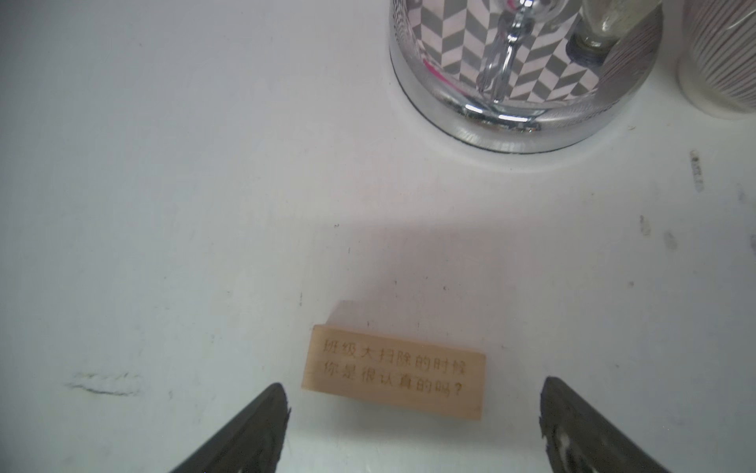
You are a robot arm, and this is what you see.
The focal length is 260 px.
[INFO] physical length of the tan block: 7.3 cm.
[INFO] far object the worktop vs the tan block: The worktop.
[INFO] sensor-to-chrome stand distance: 13.0 cm.
